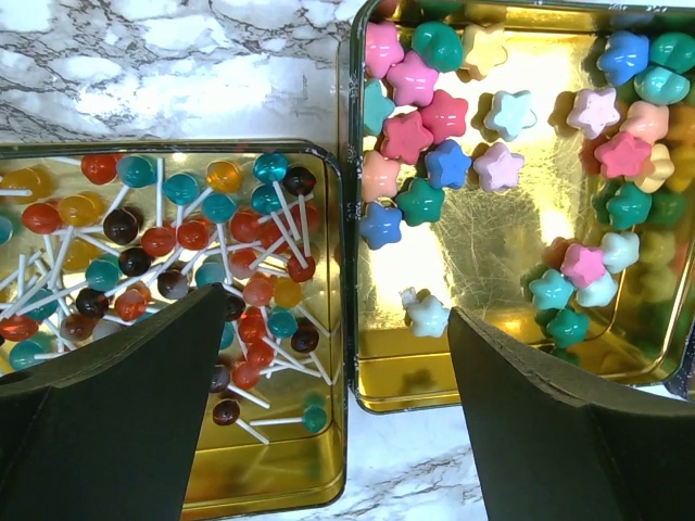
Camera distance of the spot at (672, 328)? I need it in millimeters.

222 mm.

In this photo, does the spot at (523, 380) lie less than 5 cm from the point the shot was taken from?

No.

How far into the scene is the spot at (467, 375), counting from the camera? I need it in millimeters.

125 mm.

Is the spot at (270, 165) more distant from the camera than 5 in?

Yes.

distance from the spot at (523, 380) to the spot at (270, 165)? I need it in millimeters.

145 mm.

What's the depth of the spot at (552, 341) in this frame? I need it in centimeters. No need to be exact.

25 cm.

